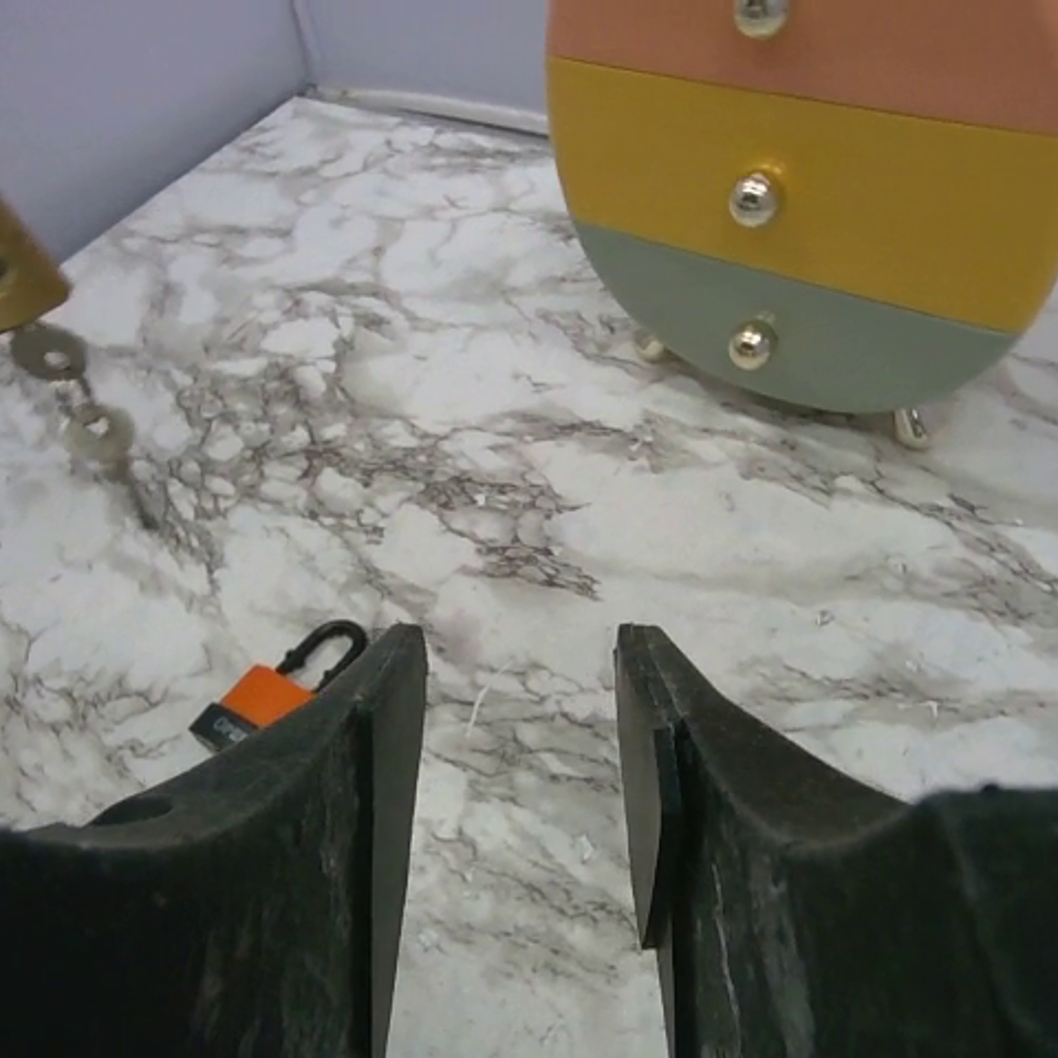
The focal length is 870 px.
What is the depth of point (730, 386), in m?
0.480
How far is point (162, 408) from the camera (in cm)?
54.9
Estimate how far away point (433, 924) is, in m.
0.333
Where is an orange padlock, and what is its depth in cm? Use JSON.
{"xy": [265, 695], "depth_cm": 38.3}
